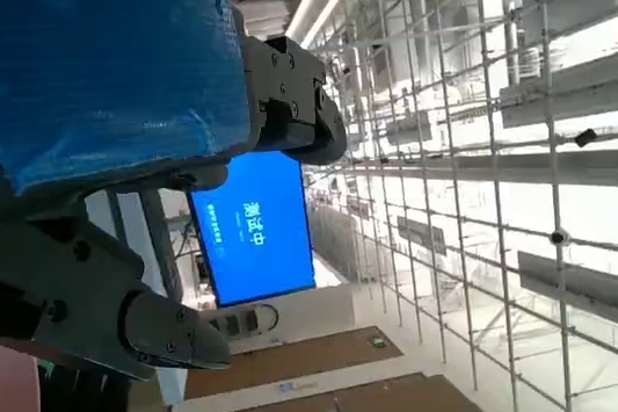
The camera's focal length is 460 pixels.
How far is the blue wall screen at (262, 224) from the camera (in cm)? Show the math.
Real size ≈ 30.7 cm
Edges: (199, 238), (306, 215)
Size in pixels = √((306 - 199)² + (238 - 215)²) = 109 px
Distance = focal length × real size / size in pixels = 460 × 30.7 / 109 = 129.6 cm
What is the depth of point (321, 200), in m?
5.592
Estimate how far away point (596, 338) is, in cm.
293.8
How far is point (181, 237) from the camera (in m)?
1.372
